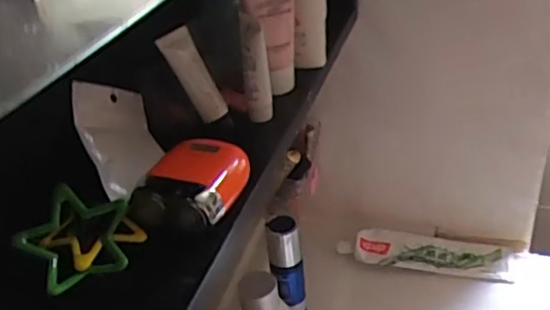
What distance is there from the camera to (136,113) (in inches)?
14.89

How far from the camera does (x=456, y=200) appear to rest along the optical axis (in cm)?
71.9

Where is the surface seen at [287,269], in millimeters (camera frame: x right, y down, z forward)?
(13, 116, 596)

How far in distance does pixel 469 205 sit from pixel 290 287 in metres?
0.256

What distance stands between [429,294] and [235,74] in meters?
0.365

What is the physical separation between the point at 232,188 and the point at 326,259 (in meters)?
0.422

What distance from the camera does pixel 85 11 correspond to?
3.839 ft

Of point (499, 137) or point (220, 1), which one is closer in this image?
point (220, 1)

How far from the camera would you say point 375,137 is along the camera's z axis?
71.2cm

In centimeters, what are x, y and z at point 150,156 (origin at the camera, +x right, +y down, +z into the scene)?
(-7.9, 0.1, 37.2)

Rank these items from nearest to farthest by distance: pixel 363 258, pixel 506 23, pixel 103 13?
1. pixel 506 23
2. pixel 363 258
3. pixel 103 13

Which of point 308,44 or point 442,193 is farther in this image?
point 442,193

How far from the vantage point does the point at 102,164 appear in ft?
1.091

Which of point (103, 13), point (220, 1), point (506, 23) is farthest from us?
point (103, 13)

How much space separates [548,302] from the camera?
640 mm

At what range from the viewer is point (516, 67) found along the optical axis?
0.648m

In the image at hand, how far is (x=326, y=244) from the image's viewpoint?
0.739 m

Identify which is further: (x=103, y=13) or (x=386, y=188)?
(x=103, y=13)

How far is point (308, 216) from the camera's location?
0.730 m

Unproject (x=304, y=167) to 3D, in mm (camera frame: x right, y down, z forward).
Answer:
(30, 12, 597)

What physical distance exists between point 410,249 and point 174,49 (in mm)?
442

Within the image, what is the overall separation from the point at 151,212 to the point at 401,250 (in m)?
0.459

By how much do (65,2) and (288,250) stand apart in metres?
0.828
